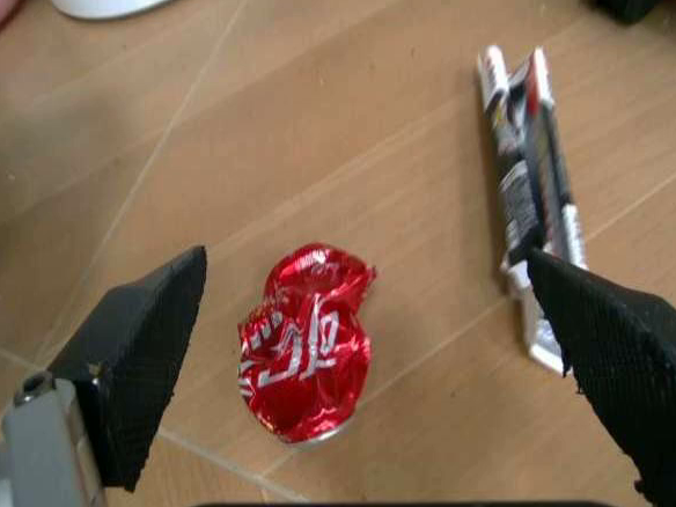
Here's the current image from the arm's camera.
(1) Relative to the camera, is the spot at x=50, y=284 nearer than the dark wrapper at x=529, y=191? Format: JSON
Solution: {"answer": false}
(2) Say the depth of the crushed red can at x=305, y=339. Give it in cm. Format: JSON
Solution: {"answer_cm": 21.3}
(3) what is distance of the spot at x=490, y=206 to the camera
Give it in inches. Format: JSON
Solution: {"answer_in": 11.7}
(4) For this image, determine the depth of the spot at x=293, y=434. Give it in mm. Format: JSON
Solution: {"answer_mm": 206}
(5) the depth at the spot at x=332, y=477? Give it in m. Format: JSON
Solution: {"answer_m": 0.231}
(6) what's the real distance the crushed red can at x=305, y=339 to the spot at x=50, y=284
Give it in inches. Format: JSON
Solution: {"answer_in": 10.2}
